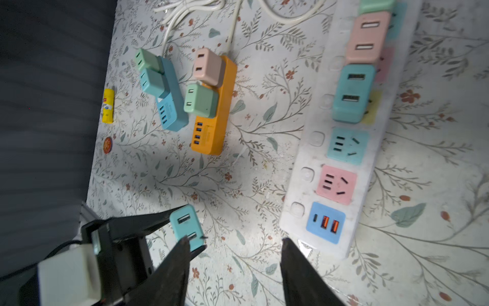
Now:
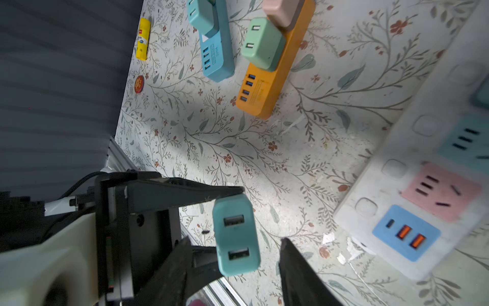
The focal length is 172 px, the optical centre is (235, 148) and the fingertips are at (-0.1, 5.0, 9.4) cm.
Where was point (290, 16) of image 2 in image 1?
[216, 78]
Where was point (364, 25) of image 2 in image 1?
[270, 76]
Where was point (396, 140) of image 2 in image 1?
[303, 153]
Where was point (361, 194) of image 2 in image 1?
[291, 200]
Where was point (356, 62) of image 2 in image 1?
[271, 101]
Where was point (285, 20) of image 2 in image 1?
[213, 81]
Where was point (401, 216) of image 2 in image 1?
[320, 209]
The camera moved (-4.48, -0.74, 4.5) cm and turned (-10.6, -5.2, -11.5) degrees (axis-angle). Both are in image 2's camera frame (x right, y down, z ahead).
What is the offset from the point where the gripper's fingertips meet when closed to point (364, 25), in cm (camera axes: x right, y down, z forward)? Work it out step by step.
Same point in image 1: (270, 76)
Lens distortion: small
Corrected for the turn = (270, 76) rotated by (10.6, 5.2, 11.5) degrees = (310, 44)
Shift in x = 310 - 364 = -54 px
Pixels from centre = 310 - 235 = 75 px
Depth = (focal length * move right - pixels from centre * move ahead) / shift = (172 * (-4.48) - 75 * 4.5) / (-54) = (-770.56 - 337.5) / (-54) = -1108.06 / (-54) = 20.5 cm
Right of the camera ~ 15.4 cm
Down from the camera ~ -13.8 cm
From the fingertips = (right, down, depth) - fingertips = (15.4, -13.8, 20.5) - (-0.1, 5.0, 9.4) = (15.5, -18.8, 11.1) cm
Between the fingers? no
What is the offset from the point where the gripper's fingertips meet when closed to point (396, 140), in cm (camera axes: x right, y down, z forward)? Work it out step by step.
Same point in image 1: (303, 153)
Lens distortion: small
Corrected for the turn = (303, 153) rotated by (10.6, 5.2, 11.5) degrees = (323, 137)
Shift in x = 323 - 396 = -73 px
Pixels from centre = 323 - 235 = 88 px
Depth = (focal length * move right - pixels from centre * move ahead) / shift = (172 * (-4.48) - 88 * 4.5) / (-73) = (-770.56 - 396) / (-73) = -1166.56 / (-73) = 16.0 cm
Right of the camera = (x - centre x) * depth / focal length = (396 - 235) * 16.0 / 172 = 15.0 cm
Down from the camera = (y - centre y) * depth / focal length = (140 - 148) * 16.0 / 172 = -0.7 cm
From the fingertips = (right, down, depth) - fingertips = (15.0, -0.7, 16.0) - (-0.1, 5.0, 9.4) = (15.1, -5.7, 6.6) cm
Between the fingers? no
